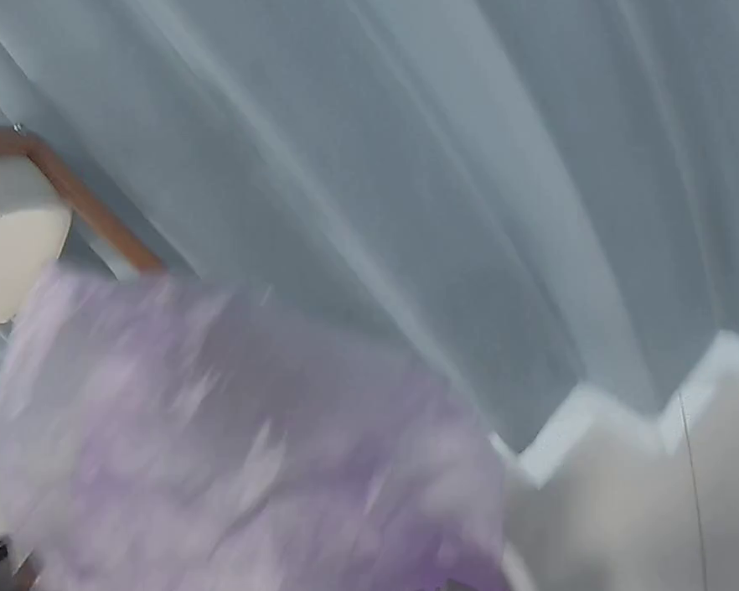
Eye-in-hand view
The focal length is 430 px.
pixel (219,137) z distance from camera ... 0.453 m.
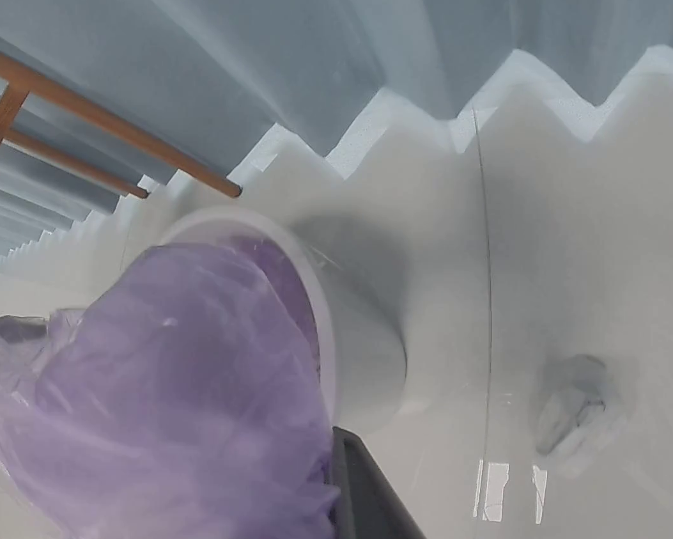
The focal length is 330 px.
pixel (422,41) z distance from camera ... 0.280 m.
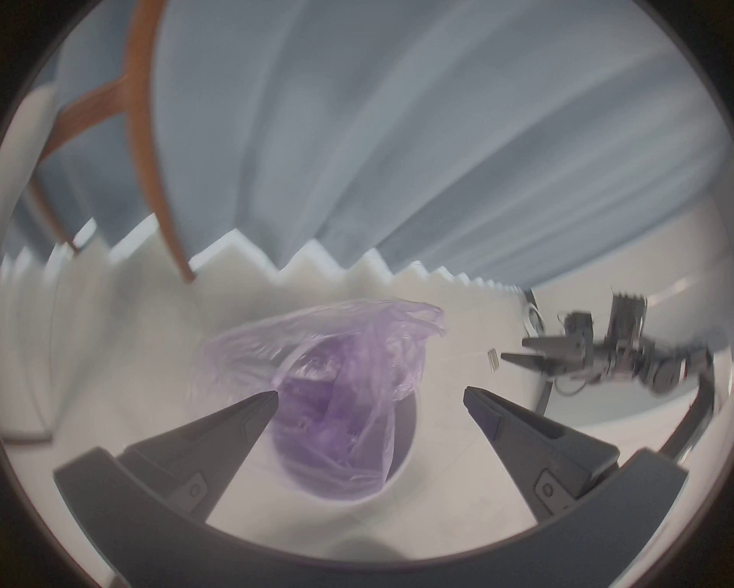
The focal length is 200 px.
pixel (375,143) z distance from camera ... 0.258 m.
